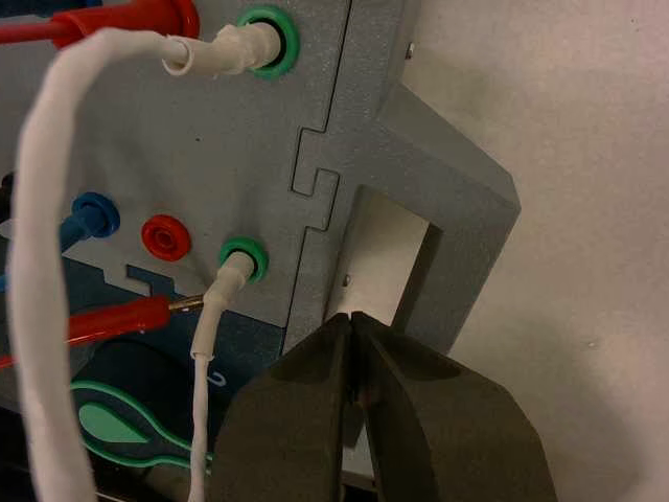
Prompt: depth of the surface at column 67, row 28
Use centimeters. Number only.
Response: 6.9

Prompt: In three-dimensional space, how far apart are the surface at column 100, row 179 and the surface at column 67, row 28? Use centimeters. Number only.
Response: 6.0

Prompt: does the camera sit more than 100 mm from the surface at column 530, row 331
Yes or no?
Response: yes

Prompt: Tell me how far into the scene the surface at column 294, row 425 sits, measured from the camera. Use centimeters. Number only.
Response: 7.3

